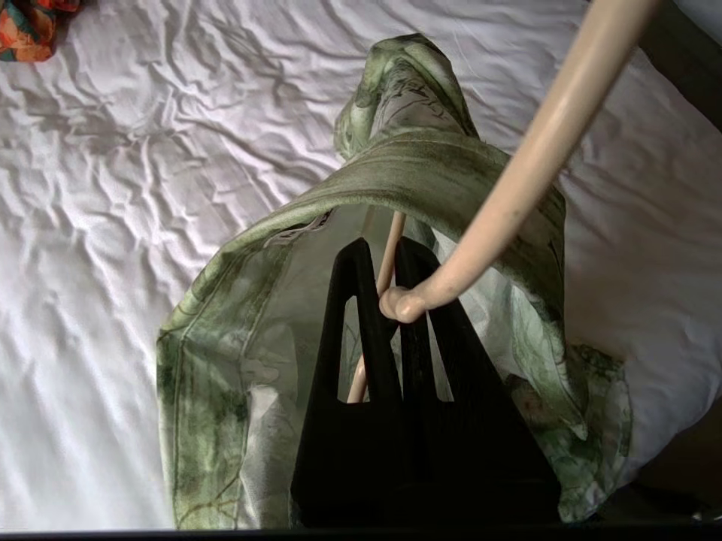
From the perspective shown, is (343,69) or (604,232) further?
(343,69)

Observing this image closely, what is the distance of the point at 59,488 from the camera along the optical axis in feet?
1.738

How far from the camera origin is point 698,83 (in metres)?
1.234

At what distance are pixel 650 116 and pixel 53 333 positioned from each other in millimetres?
828

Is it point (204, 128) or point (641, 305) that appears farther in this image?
point (204, 128)

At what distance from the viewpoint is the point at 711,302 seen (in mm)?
580

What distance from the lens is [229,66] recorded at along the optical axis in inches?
28.38

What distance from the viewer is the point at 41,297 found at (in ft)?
1.972

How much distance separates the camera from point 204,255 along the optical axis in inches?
24.43

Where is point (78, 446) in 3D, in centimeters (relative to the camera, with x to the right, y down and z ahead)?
(-33.1, 20.6, 54.5)

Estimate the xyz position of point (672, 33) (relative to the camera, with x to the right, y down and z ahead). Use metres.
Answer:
(0.765, -0.585, 1.229)

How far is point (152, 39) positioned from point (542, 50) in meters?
0.587

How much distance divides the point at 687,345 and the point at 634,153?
0.830ft

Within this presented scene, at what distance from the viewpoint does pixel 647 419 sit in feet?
1.803

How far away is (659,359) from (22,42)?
969 mm

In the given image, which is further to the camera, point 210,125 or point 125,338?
point 210,125

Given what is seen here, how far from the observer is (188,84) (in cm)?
71.5

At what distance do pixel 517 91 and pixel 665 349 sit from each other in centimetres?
38.3

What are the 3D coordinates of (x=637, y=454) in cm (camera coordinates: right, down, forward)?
(30.9, 20.7, 55.1)

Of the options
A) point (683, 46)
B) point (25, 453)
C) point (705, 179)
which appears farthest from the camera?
point (683, 46)

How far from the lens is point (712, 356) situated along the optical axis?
22.27 inches

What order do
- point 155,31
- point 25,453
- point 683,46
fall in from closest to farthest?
point 25,453, point 155,31, point 683,46

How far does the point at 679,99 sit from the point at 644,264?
264 mm
